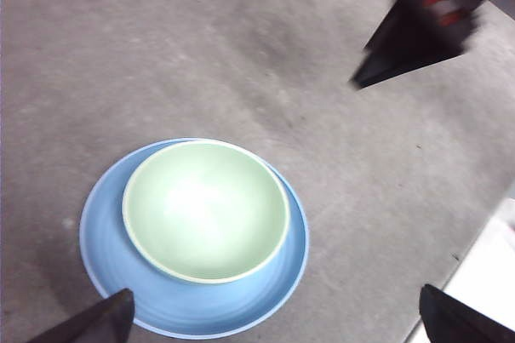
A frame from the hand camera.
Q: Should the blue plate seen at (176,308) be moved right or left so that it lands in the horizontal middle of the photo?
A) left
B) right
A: B
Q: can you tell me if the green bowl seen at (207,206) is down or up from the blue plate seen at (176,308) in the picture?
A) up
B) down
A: A
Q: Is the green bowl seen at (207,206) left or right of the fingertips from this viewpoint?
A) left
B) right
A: A
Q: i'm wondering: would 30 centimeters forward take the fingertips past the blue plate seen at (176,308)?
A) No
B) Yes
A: B
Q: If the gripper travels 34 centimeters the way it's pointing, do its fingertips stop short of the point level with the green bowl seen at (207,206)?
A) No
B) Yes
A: A
